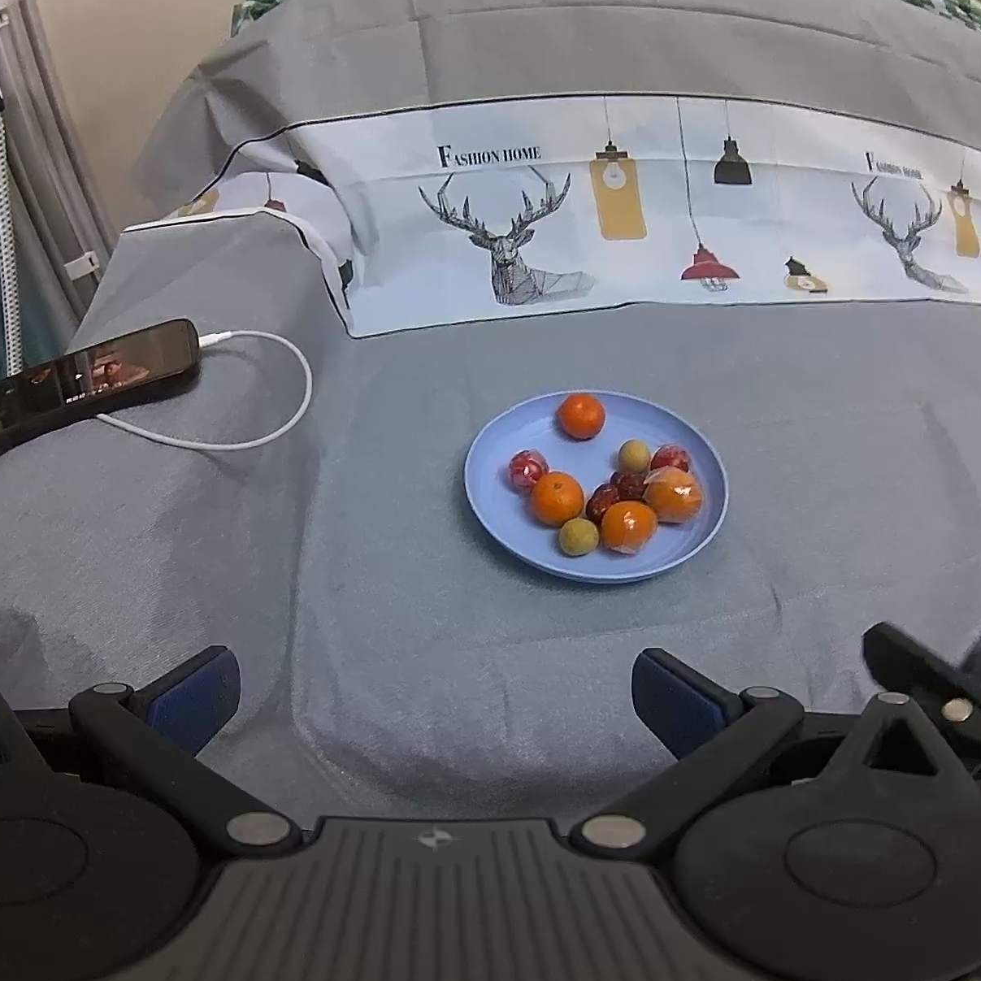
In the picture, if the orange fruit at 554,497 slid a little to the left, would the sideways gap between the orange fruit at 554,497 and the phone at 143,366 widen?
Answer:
No.
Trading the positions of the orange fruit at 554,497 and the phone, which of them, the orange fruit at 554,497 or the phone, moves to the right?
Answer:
The phone.
